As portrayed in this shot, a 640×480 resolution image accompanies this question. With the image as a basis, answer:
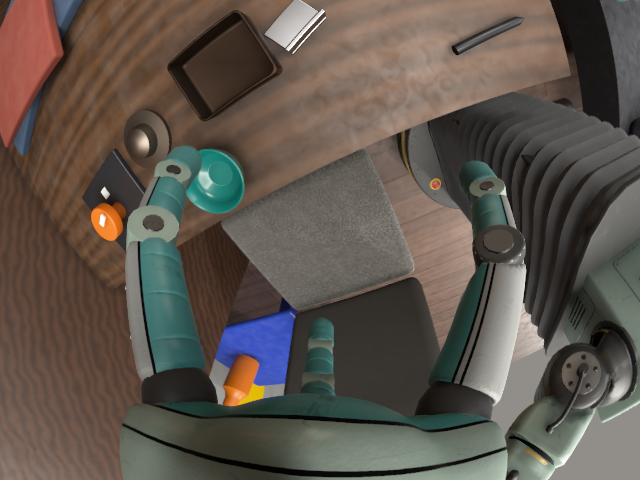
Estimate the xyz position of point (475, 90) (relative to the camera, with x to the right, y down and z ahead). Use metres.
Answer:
(0.236, -0.227, 0.290)

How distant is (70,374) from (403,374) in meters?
0.941

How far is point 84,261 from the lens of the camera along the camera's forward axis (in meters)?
0.568

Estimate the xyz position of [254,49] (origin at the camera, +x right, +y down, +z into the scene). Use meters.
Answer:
(-0.090, -0.263, 0.275)

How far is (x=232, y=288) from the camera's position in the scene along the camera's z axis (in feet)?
4.030

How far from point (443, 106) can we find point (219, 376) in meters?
2.214

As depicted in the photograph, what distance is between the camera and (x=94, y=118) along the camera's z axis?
322 mm

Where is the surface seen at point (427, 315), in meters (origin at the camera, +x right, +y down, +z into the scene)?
(0.328, 0.231, 0.708)

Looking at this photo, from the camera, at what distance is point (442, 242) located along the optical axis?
1360 mm

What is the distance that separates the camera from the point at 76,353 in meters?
0.438

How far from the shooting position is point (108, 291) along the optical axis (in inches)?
24.54

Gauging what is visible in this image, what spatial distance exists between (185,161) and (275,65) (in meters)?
0.244

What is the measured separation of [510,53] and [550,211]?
25.2cm

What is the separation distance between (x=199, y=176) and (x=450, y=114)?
649 mm

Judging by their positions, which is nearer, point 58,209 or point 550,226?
point 550,226

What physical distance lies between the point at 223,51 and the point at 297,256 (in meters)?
0.654

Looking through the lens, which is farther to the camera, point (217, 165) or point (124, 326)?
point (124, 326)

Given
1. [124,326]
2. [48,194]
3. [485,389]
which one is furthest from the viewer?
[124,326]

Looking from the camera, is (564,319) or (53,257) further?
(53,257)

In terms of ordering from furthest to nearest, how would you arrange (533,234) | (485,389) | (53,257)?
1. (53,257)
2. (533,234)
3. (485,389)

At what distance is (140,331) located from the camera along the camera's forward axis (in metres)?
0.046

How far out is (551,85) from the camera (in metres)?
0.738

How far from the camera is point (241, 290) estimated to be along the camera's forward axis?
5.528ft
